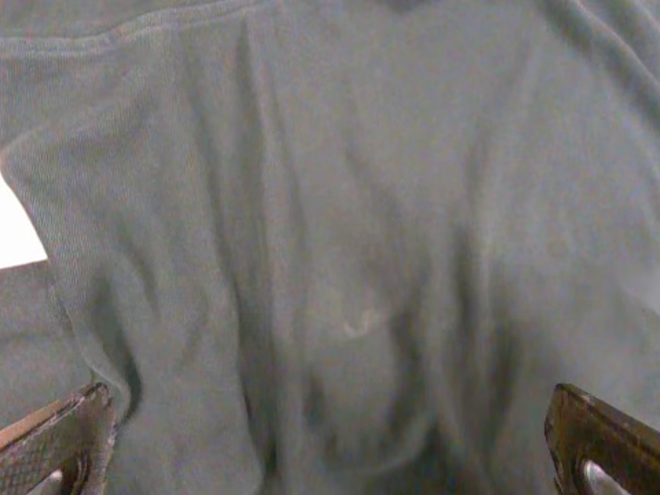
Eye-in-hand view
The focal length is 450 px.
lens-to-spot at (330,206) distance = 23.7 centimeters.
the spot at (118,319) depth estimate = 20.7 centimeters.
distant one of the spot at (178,172), the spot at (615,109) = The spot at (615,109).
the spot at (363,33) distance from lens = 24.3 centimeters.
